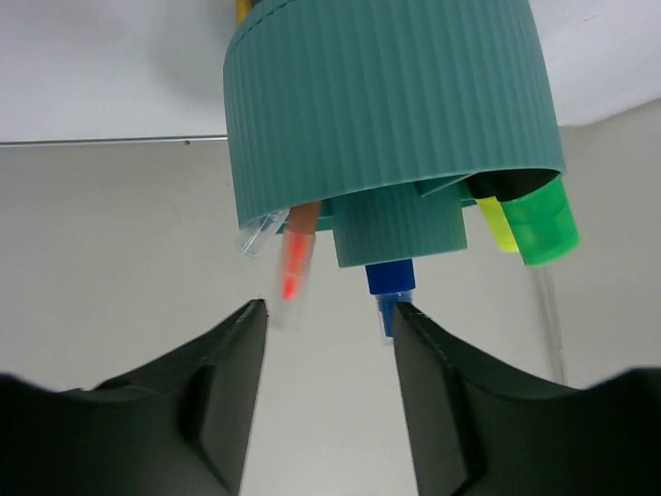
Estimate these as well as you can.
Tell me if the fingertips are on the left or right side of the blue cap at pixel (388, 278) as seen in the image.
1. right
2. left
2.
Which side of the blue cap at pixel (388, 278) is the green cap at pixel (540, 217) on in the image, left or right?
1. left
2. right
2.
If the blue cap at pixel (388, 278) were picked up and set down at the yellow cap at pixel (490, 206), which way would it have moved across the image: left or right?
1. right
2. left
1.
